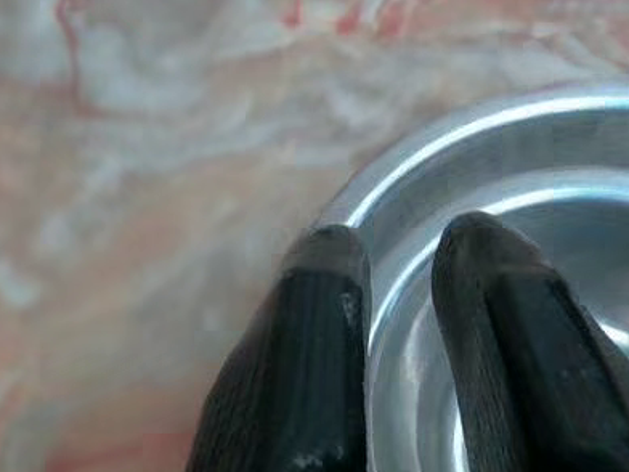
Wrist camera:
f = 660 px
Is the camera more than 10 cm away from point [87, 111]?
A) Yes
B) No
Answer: A
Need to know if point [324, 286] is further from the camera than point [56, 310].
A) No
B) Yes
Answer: A
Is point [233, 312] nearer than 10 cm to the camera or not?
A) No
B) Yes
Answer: A
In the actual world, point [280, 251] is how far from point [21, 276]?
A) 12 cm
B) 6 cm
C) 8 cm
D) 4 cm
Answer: C
